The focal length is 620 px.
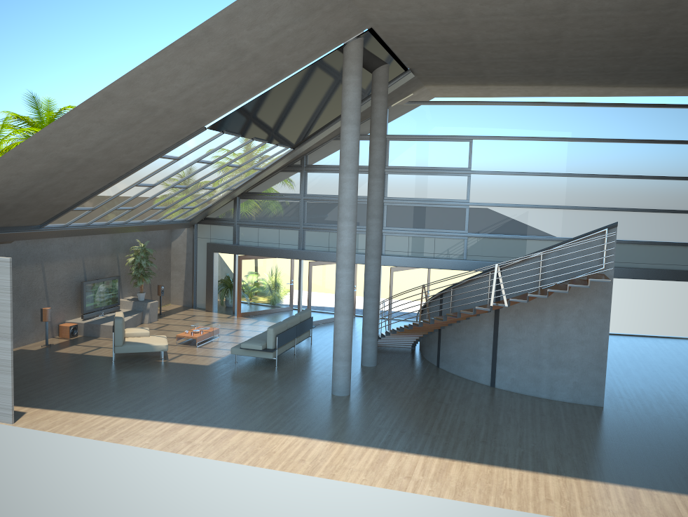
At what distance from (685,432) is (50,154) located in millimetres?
12089

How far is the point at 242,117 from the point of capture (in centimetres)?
1301

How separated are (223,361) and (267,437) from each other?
474 centimetres

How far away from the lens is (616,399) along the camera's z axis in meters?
12.8

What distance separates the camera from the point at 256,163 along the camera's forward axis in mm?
17196

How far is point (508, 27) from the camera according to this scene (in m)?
11.4

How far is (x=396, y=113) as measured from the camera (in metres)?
17.9

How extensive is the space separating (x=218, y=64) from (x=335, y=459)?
21.5 ft

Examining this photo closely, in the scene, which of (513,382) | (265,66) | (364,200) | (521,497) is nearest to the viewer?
(521,497)

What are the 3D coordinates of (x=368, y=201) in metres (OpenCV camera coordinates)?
(0.57, -1.31, 14.28)

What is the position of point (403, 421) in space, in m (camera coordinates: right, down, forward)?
(1.05, 2.89, 11.08)

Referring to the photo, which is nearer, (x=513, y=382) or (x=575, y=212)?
(x=513, y=382)

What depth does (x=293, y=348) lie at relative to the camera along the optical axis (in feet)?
52.7

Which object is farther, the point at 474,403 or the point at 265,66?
the point at 474,403

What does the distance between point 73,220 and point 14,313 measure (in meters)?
2.75

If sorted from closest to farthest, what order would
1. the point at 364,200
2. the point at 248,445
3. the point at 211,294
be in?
the point at 248,445 < the point at 364,200 < the point at 211,294

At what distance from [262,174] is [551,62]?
8543 millimetres

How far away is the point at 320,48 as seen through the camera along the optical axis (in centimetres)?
1145

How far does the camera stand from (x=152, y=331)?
1741cm

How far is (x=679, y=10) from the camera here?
32.8ft

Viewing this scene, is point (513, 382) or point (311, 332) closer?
point (513, 382)

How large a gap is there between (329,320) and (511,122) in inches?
315

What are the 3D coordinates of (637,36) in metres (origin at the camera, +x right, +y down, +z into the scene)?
(5.53, -4.16, 11.66)
